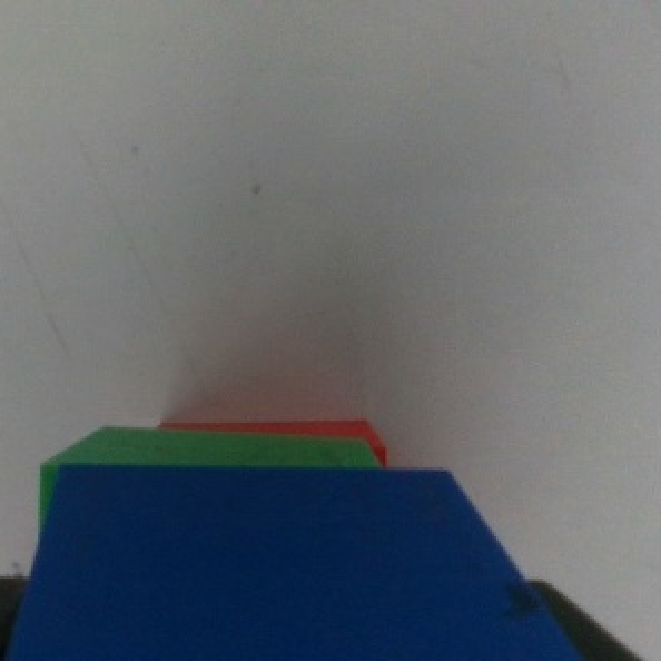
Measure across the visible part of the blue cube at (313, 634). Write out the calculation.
Actual size ≈ 5.5 cm
Opposite edges: (14, 634), (559, 634)
Apparent size = 559 − 14 = 545 px
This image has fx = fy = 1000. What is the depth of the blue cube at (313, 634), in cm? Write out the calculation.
Distance from the camera = focal length × actual size ÷ apparent size = 1000 × 5.5 ÷ 545 = 10.1 cm
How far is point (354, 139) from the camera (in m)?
0.23
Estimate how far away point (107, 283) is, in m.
0.24
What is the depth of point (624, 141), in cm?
23.1
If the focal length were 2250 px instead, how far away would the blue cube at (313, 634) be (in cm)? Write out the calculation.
Distance from the camera = focal length × actual size ÷ apparent size = 2250 × 5.5 ÷ 545 = 22.7 cm
